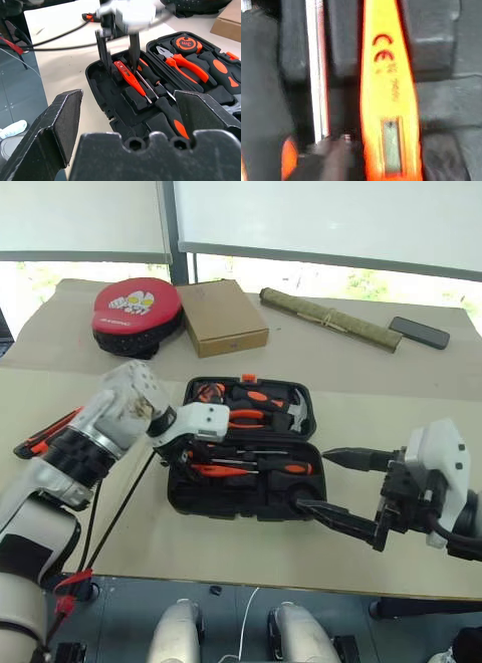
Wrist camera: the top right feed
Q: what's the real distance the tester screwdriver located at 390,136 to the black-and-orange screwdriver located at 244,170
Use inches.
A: About 1.7 inches.
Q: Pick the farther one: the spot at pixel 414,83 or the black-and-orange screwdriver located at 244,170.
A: The spot at pixel 414,83.
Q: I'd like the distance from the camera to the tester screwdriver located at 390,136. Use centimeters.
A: About 10.0 centimeters.
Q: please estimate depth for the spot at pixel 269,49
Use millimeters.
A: About 105 millimeters.
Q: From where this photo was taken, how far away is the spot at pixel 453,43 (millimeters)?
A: About 106 millimeters.
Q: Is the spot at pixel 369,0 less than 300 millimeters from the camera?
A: Yes.
